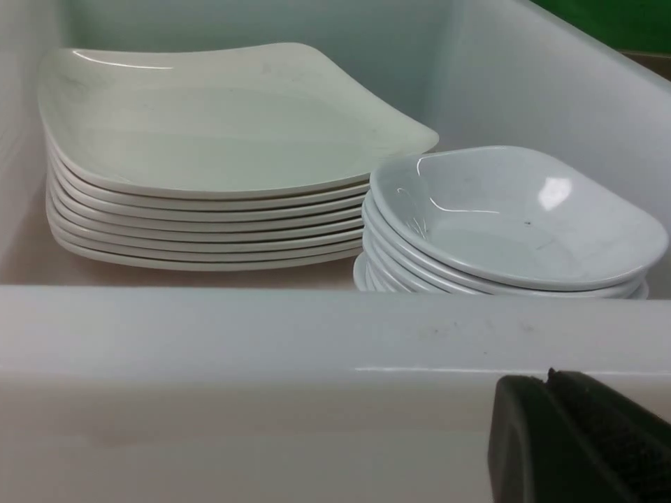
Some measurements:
Assess if point (212, 457) is at a larger distance from the camera than point (361, 265). Return a boolean. Answer: false
Assess if point (276, 199) is at a larger distance from the camera than point (228, 160). Return a boolean. Answer: false
Assess if point (210, 149) is at a larger distance from the camera than point (451, 470). Return a boolean. Answer: true
the camera and point (609, 65) less than 16 centimeters apart? Return a boolean. Answer: false
